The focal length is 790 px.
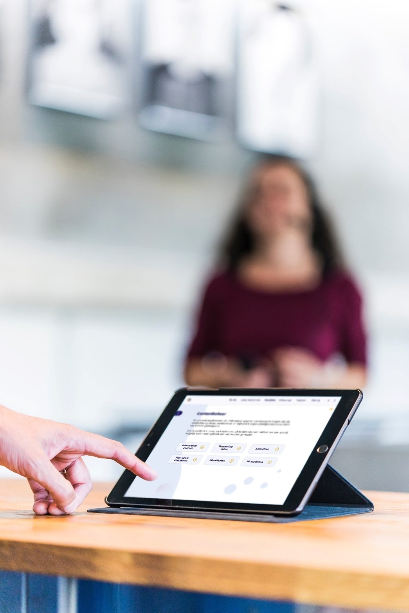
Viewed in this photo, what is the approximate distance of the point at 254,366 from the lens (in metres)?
2.28

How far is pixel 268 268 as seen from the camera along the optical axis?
8.49 feet

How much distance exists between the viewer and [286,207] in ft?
8.28

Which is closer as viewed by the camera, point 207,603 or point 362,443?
point 207,603

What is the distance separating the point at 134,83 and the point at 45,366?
4.16 ft

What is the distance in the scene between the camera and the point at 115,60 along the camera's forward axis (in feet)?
10.7

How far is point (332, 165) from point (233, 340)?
210 centimetres

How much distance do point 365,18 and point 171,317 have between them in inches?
79.3

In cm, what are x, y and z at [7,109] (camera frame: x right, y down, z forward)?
(-76, -76, 301)

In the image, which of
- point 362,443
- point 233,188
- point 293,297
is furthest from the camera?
point 233,188

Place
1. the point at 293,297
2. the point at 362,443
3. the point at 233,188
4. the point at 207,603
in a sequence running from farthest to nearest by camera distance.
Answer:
the point at 233,188
the point at 362,443
the point at 293,297
the point at 207,603

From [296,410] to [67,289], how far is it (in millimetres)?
2327

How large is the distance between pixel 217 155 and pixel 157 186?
0.37 meters

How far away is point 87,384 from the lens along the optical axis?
326 centimetres

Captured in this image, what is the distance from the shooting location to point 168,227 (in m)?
3.60

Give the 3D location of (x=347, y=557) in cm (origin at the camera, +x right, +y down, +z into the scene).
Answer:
(11, 19, 60)

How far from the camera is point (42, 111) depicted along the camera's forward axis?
123 inches

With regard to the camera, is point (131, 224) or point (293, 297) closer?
point (293, 297)

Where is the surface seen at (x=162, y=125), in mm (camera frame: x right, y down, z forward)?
(-185, -799, 3479)

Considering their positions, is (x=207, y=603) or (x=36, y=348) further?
(x=36, y=348)

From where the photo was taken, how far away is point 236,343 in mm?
2416

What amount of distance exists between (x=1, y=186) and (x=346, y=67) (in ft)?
7.02

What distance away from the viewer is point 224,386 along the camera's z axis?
229 centimetres
